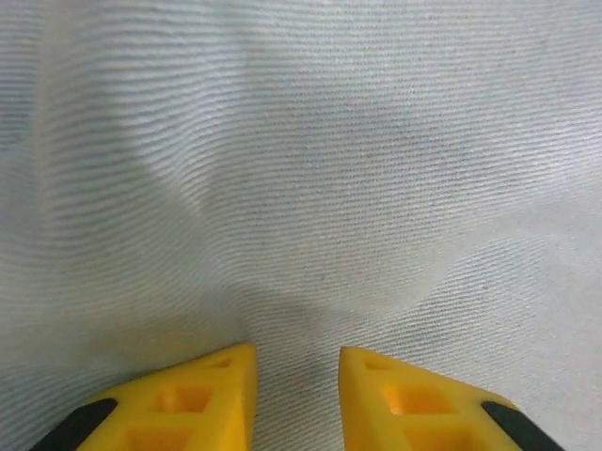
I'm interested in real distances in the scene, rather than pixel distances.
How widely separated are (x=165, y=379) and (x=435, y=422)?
0.163 ft

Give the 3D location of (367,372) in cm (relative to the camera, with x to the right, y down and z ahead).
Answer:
(1.5, 2.9, 7.5)

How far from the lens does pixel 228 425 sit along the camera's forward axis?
0.060 metres

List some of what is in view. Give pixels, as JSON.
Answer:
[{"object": "blue cloth", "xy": [310, 169]}]

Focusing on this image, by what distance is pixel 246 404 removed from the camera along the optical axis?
0.077m

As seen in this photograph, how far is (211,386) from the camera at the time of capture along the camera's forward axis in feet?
0.230

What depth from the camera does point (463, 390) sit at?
0.069 m

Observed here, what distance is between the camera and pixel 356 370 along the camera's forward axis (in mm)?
76

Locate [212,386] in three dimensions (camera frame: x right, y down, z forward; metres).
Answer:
(-0.016, 0.030, 0.070)

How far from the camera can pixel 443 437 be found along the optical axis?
0.058 metres

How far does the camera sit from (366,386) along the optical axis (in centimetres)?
6.9

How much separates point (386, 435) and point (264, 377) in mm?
57

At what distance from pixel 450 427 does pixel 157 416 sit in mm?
47

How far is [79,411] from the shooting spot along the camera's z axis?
60mm
